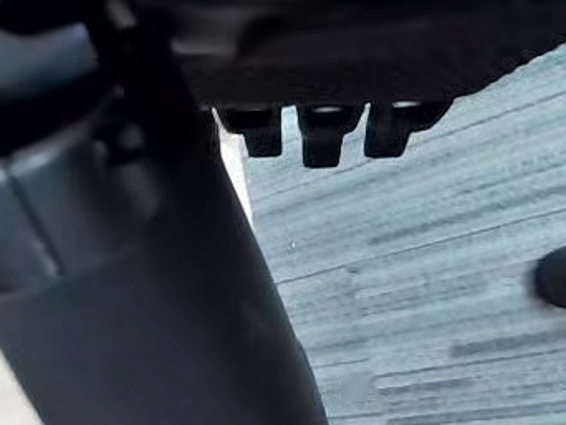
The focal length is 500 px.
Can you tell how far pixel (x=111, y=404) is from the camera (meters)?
0.050
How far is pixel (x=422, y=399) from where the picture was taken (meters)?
0.572
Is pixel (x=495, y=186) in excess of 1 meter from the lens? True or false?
false
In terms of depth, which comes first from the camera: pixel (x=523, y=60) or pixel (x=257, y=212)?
pixel (x=523, y=60)
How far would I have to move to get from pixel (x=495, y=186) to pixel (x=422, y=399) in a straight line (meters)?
0.254
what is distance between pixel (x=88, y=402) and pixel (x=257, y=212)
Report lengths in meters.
0.641
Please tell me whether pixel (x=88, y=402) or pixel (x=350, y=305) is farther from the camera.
pixel (x=350, y=305)
